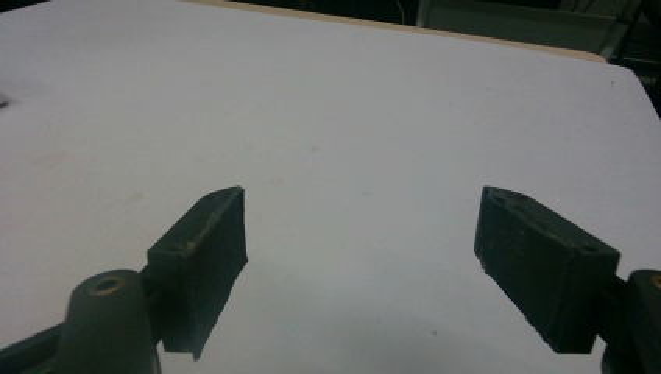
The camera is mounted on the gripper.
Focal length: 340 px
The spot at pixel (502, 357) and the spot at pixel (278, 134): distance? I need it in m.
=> Close to 0.202 m.
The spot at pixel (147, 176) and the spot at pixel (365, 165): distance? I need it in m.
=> Close to 0.149 m.
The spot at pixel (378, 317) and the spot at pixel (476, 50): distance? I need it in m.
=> Close to 0.354 m.
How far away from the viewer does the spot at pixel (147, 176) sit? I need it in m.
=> Looks like 0.229 m.
